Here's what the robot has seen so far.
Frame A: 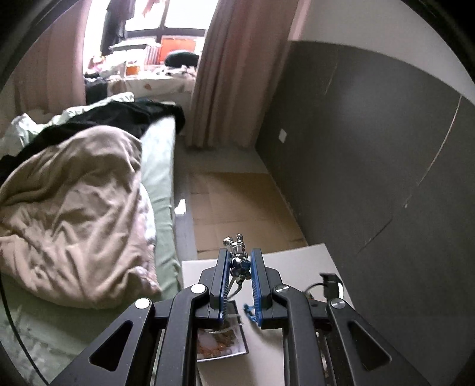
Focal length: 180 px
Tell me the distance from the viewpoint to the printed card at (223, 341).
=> 29.2cm
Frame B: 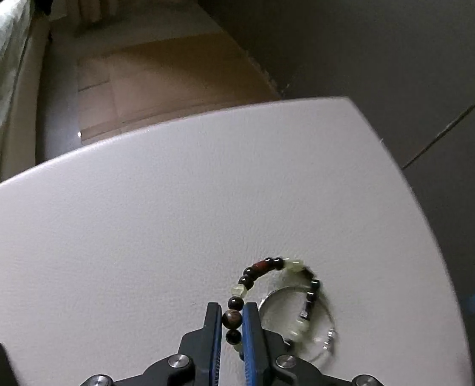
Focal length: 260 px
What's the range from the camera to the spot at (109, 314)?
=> 12.1cm
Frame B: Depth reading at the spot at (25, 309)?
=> 10.8cm
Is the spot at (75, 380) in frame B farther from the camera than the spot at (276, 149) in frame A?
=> No
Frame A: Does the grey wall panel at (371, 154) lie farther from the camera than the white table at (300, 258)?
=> Yes
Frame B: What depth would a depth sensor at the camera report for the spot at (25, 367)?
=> 9.0cm
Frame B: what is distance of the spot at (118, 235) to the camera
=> 14.3cm
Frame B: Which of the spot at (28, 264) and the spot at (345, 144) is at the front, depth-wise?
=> The spot at (28, 264)
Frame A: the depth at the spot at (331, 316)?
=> 5.7cm
